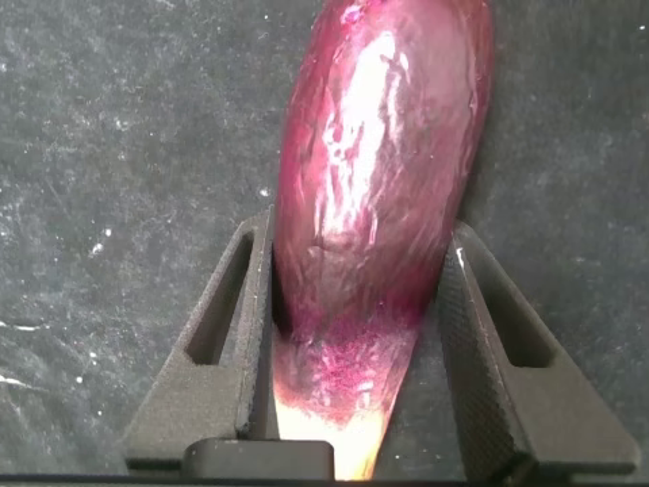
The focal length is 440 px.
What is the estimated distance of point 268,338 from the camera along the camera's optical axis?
0.097 m

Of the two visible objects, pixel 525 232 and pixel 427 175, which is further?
pixel 525 232

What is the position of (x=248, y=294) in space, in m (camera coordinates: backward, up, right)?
(-0.095, -0.011, -0.017)

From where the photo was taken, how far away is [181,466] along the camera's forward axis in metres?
0.063

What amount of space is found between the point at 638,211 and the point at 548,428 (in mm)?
92

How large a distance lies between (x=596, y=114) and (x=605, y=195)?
0.023 metres

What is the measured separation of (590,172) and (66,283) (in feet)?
0.525

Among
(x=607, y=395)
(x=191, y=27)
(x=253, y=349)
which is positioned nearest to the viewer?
(x=253, y=349)

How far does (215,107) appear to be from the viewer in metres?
0.123

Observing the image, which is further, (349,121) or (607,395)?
(607,395)

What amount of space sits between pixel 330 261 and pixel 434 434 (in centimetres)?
8.4

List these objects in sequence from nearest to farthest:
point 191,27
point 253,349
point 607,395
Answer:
point 253,349 → point 191,27 → point 607,395

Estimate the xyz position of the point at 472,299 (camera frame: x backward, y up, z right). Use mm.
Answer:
(-92, -12, 31)

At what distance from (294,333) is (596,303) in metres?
0.096

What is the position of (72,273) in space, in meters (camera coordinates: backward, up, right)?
(-0.133, -0.009, -0.078)

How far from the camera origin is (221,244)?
13.1cm

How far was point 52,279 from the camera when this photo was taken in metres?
0.133

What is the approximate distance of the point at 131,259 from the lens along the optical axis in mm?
132

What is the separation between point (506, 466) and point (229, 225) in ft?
0.304

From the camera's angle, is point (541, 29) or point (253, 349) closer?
point (253, 349)

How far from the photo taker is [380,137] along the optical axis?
91mm

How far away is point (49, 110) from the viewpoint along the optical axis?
123 mm

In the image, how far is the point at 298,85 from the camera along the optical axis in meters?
0.101
